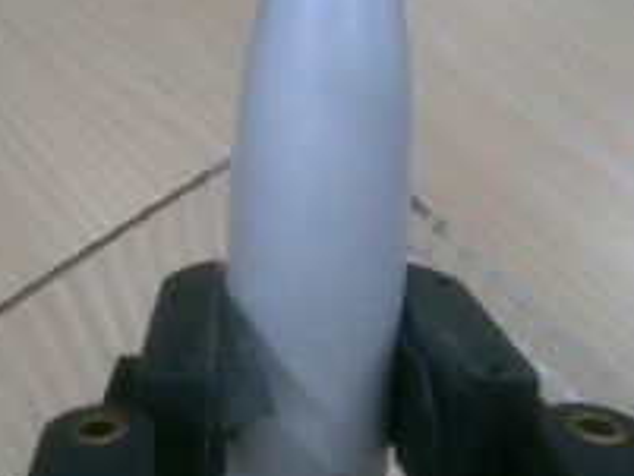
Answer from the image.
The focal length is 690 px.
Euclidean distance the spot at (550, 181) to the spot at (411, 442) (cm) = 22
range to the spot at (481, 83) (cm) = 32
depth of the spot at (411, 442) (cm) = 9
